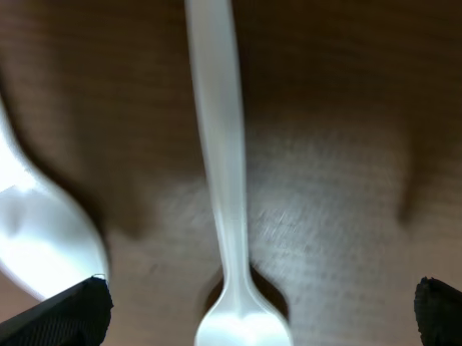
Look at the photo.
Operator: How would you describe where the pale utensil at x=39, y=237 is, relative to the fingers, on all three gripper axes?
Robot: Left by 71 mm, up by 9 mm and forward by 16 mm.
